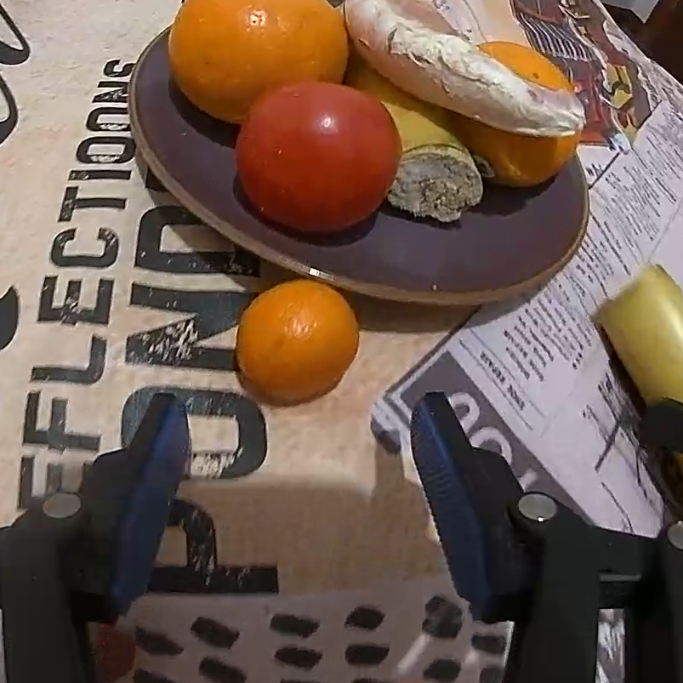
is a 2 cm opening between the fingers too small for the small orange @ x=297, y=338?
A. No
B. Yes

B.

If the robot picked up the red tomato @ x=319, y=151, which horizontal direction would it need to carry it to reach the long yellow-green fruit @ x=674, y=372?
A. left
B. right

B.

What vertical direction in the picture is the dark plate @ x=469, y=269 from the red tomato @ x=319, y=151, up or down?
A. down
B. up

A.

Must the dark plate @ x=469, y=269 go left or right to be in the horizontal centre of the picture?
A. right
B. left

B.

Is the dark plate @ x=469, y=269 positioned on the right or on the left of the small orange @ x=297, y=338, as seen in the image?
A. left
B. right

B.

is the long yellow-green fruit @ x=674, y=372 down or up from the red tomato @ x=319, y=151 in the photo? choose one
A. up
B. down

B.

